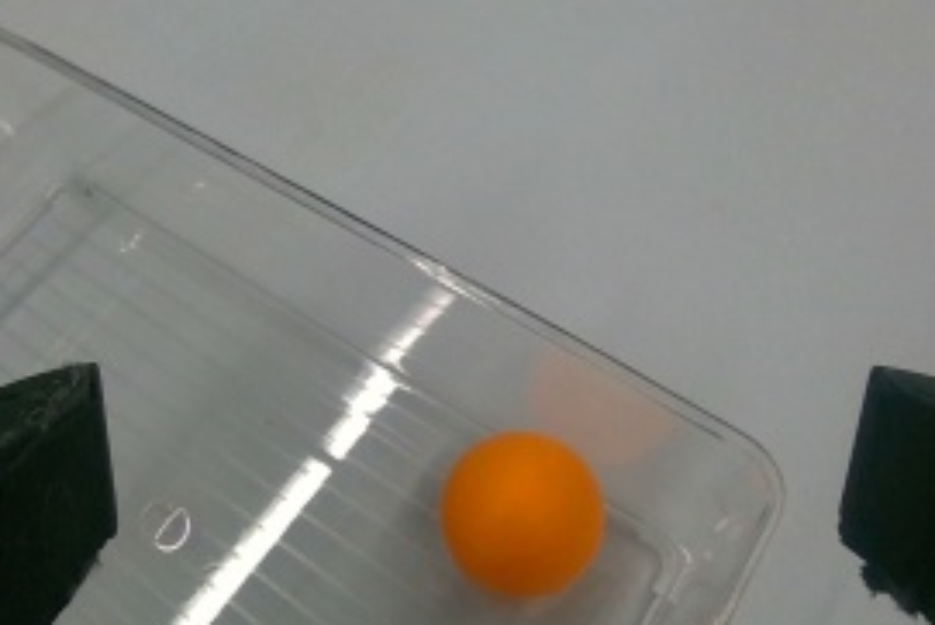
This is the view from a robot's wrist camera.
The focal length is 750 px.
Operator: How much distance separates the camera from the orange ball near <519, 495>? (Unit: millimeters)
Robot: 176mm
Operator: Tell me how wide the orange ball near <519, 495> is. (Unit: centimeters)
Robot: 3.8cm
